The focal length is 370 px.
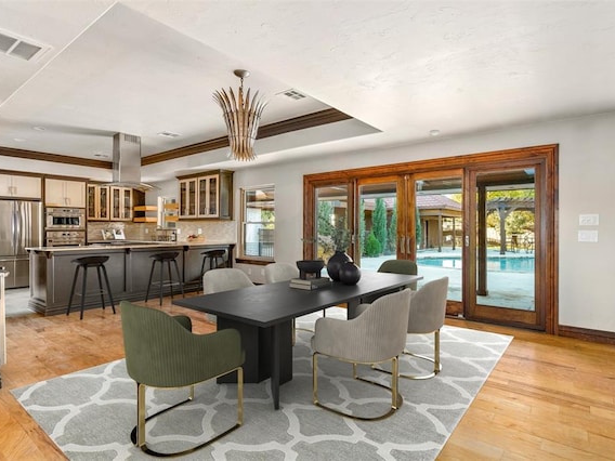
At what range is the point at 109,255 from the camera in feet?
19.5

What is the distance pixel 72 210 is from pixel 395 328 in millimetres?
8332

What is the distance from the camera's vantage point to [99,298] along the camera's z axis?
5784 millimetres

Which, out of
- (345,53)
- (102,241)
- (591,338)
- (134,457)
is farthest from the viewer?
(102,241)

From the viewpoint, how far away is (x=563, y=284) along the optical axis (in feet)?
13.3

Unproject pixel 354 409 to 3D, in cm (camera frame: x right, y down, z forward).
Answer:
(32, 119, 246)

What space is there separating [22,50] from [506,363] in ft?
14.4

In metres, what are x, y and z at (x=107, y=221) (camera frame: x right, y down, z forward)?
(-4.94, -0.23, 9.43)

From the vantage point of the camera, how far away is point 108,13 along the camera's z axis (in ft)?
8.71

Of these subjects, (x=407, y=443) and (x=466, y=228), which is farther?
(x=466, y=228)

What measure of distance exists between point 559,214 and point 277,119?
3.78 m

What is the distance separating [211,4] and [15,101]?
3.88 m

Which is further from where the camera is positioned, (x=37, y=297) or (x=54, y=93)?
(x=37, y=297)

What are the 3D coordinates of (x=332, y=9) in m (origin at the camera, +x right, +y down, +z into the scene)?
(0.14, -1.22, 2.04)

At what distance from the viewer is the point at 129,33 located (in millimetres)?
2927

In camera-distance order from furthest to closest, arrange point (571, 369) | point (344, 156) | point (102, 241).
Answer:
point (102, 241) → point (344, 156) → point (571, 369)

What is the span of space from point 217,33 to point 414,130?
113 inches

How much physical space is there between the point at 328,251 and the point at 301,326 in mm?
1356

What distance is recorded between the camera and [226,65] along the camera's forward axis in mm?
3454

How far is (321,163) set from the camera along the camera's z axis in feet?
20.5

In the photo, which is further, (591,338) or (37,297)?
(37,297)

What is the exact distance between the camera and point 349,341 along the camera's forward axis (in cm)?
235

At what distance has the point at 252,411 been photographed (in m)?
2.45
